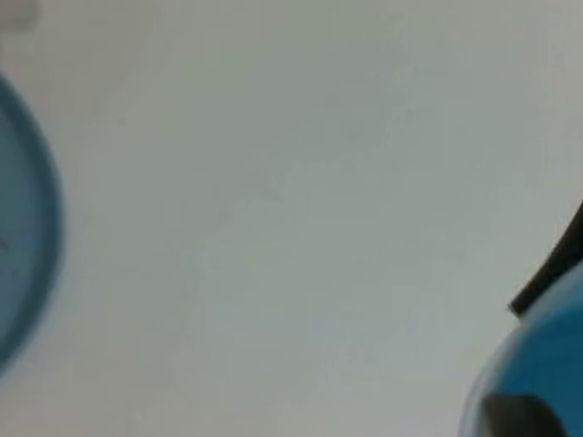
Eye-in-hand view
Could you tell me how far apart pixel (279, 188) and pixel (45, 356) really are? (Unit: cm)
approximately 13.9 cm

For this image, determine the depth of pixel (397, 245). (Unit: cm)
approximately 50.4 cm

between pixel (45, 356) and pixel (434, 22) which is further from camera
pixel (434, 22)

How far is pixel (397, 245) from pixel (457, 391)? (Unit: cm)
approximately 7.7 cm

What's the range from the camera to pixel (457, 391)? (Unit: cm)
approximately 48.4 cm

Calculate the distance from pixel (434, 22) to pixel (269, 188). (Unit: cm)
approximately 15.7 cm

